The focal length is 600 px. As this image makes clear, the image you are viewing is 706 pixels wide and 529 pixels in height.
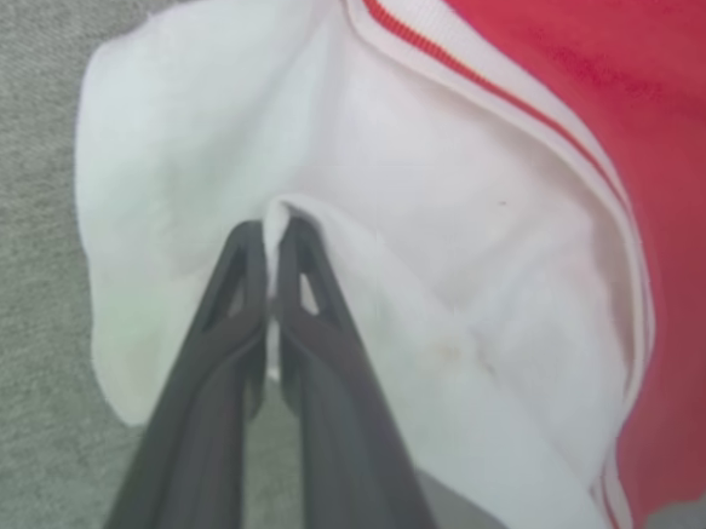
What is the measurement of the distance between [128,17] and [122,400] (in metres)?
0.073

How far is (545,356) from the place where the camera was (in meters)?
0.130

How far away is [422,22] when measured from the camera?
117 mm

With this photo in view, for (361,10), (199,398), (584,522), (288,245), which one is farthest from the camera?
(584,522)

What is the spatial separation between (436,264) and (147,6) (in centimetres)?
7.7

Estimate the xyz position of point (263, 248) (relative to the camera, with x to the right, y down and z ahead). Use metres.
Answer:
(-0.014, -0.003, 0.094)

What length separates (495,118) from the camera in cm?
12.5

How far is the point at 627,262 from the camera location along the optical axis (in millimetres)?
137

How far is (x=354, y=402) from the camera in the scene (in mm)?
69

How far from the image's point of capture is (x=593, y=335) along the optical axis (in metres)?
0.135

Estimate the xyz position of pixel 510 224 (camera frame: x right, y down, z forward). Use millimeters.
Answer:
(33, -9, 128)

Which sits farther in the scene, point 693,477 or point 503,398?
point 693,477

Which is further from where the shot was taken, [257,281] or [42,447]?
[42,447]

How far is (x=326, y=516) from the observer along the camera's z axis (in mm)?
64

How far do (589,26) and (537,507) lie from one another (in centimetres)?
10.3

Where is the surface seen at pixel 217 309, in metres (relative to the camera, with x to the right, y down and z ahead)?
(-0.019, 0.006, 0.084)

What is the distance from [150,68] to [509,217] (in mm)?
78

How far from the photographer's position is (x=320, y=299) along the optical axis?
0.088m

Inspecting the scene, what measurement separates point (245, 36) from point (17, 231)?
5.6 cm

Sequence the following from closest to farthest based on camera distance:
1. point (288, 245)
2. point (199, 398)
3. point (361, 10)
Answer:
point (199, 398), point (288, 245), point (361, 10)

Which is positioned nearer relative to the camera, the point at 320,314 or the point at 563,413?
the point at 320,314

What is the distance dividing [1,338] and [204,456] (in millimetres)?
64

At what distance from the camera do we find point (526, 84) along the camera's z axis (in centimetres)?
12.5
